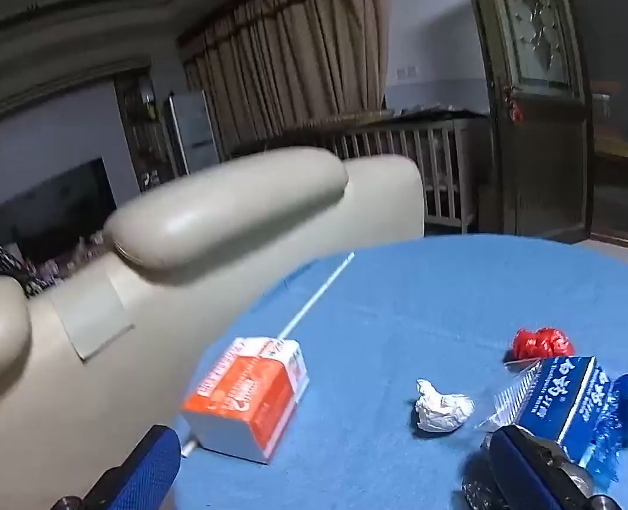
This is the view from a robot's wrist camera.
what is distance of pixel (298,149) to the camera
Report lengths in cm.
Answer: I'd say 82.0 centimetres.
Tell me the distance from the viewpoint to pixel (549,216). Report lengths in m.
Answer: It's 1.948 metres away.
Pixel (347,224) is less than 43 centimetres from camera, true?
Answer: No
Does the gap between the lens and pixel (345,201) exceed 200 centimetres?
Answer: No
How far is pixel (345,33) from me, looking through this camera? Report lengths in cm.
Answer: Depth: 277.1 centimetres.
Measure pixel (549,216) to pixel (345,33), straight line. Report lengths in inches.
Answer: 88.0 inches or so.
